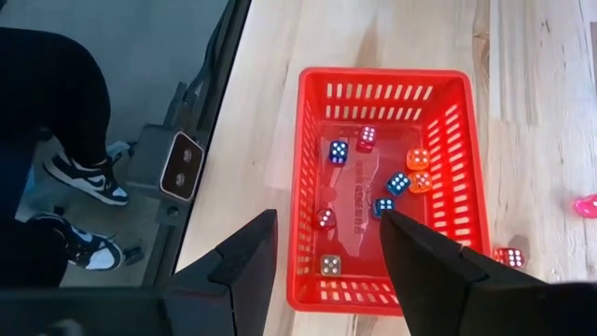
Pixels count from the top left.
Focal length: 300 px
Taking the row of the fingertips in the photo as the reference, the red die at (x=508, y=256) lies below it.
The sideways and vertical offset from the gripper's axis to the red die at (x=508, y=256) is 0.13 m to the right and 0.08 m down.
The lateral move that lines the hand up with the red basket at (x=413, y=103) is 0.07 m to the right.
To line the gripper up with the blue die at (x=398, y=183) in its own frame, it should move 0.06 m to the right and 0.03 m down.
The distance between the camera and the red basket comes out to 0.23 m.
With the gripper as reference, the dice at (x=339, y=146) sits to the right.
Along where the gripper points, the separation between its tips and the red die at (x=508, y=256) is 0.08 m.
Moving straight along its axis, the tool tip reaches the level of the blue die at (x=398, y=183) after 0.11 m.
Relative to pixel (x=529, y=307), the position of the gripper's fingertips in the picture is higher.
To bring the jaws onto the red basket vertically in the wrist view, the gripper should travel 0.02 m up.
